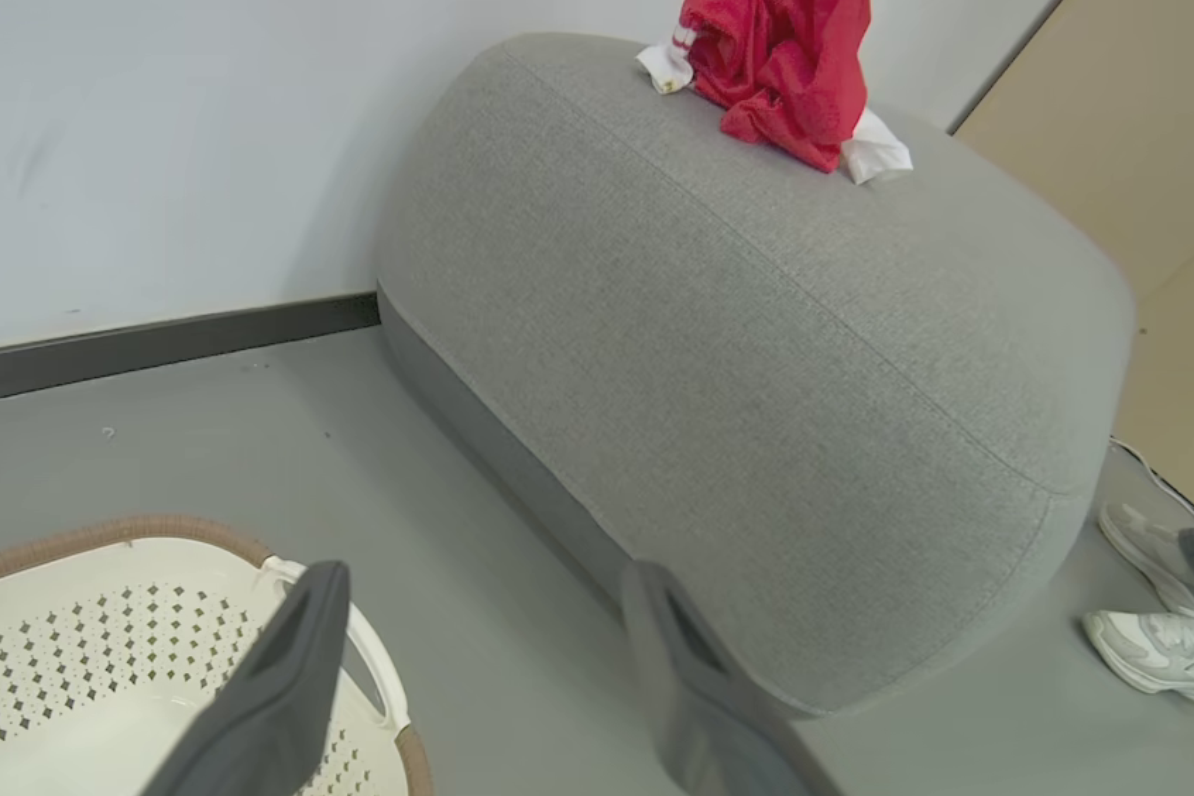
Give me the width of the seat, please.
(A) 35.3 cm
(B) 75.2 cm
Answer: A
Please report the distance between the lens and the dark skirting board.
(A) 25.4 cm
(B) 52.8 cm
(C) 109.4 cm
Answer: B
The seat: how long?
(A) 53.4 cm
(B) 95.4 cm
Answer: A
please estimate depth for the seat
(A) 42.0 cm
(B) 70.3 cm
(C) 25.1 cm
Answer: A
